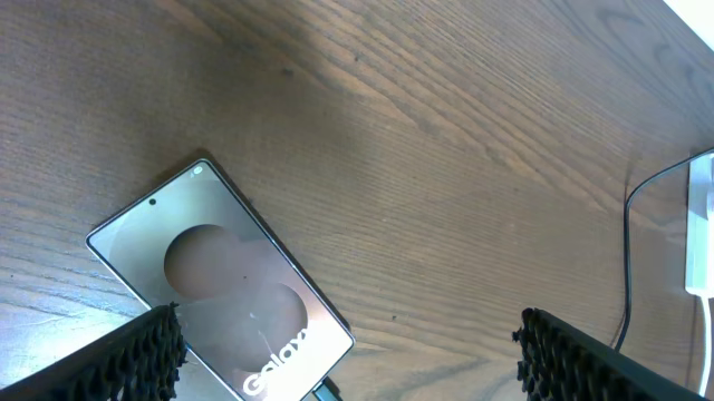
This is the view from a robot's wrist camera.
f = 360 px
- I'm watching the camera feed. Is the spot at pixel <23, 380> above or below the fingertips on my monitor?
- Below
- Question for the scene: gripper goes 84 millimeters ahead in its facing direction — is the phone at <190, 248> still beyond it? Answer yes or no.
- Yes
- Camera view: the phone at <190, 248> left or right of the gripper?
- Left!
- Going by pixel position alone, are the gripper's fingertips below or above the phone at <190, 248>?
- Below
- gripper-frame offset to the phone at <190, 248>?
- Left 102 millimeters, down 50 millimeters, forward 113 millimeters
